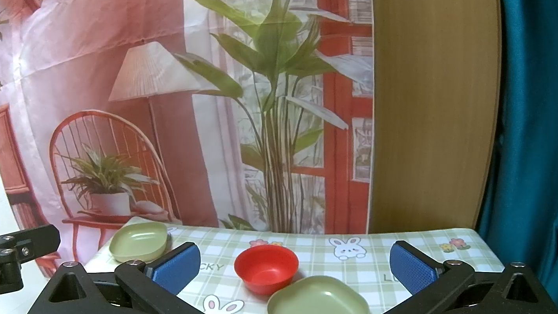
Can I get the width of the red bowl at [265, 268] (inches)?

About 4.2in.

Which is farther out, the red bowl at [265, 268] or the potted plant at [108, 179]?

Farther: the potted plant

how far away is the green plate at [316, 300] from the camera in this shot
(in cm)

It's 47.3cm away.

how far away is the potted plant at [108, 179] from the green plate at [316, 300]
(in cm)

Close to 62.8cm.

